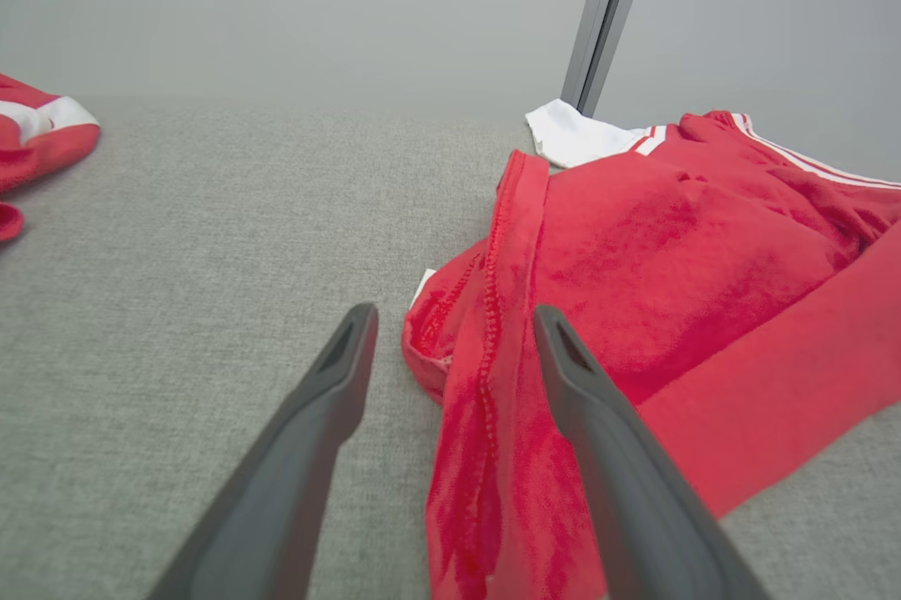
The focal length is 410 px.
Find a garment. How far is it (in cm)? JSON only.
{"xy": [772, 284], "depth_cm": 15.5}
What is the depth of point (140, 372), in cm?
13.3
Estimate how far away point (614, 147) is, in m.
0.290
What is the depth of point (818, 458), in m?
0.135
